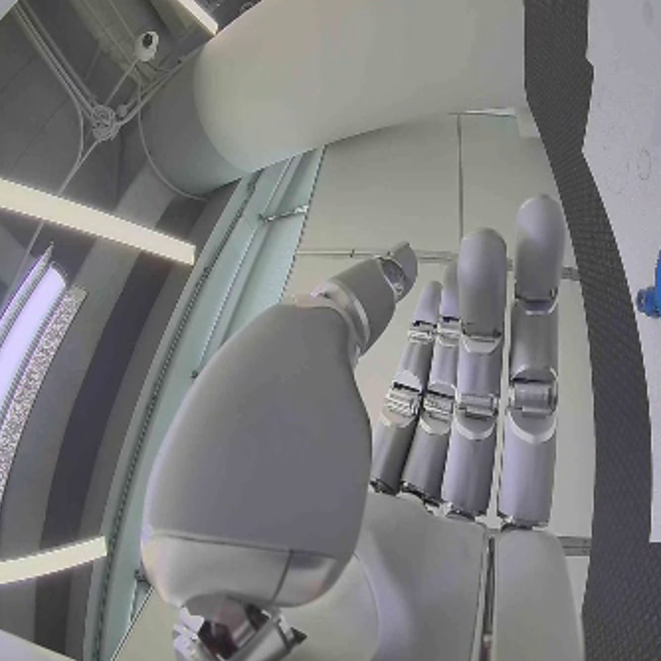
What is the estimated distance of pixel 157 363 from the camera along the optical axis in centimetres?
133.7

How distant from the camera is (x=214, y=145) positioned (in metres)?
1.47

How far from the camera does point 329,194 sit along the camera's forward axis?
61.84 inches

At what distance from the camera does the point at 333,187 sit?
1.59 meters

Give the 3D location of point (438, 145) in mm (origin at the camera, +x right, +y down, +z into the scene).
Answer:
(645, -909, 1413)

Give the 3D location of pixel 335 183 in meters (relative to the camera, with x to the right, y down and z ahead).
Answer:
(0.025, -0.741, 1.595)

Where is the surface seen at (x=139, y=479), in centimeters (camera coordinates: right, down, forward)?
(-108.5, 66.3, 121.5)

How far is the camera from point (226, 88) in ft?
3.87

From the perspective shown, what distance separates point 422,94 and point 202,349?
1725mm

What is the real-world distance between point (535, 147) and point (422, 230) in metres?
0.89

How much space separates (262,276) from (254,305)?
20.6 cm

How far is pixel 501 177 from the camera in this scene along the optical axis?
117.0 cm

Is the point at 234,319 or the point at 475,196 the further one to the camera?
the point at 234,319

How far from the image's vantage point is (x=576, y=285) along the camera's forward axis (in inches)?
33.80

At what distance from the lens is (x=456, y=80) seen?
0.92 m

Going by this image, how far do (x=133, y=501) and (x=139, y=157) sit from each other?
5.690ft

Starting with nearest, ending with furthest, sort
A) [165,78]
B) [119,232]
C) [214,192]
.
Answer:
[119,232]
[165,78]
[214,192]

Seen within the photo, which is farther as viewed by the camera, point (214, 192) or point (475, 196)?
point (214, 192)

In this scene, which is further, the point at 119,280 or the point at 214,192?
the point at 214,192

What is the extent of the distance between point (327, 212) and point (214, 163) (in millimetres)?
831

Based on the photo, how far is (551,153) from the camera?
14.66 inches

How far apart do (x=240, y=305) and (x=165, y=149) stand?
3.333 feet

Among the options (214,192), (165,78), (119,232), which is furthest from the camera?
(214,192)
